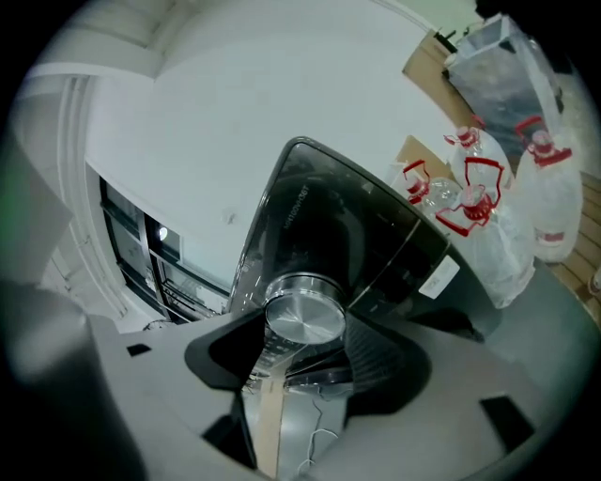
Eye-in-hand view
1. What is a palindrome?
A palindrome is a word or phrase that reads the same forwards and backwards, such as "level".
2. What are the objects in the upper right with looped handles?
Large clear plastic bottles
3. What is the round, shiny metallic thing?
A silver knob
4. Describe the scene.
A wide, fisheye view shows a glossy dark appliance with a round silver knob, held close to a gripper's black fingers. Clear plastic bottles with red caps and handles stand to the right, near a plastic-covered container. Behind them is a plain white wall, with a dark-framed window or glass panel on the left.
5. Quick one: depth of pixel (226,125)?
approximately 626 millimeters
6. So which is further, pixel (253,241) or pixel (276,134)?
pixel (276,134)
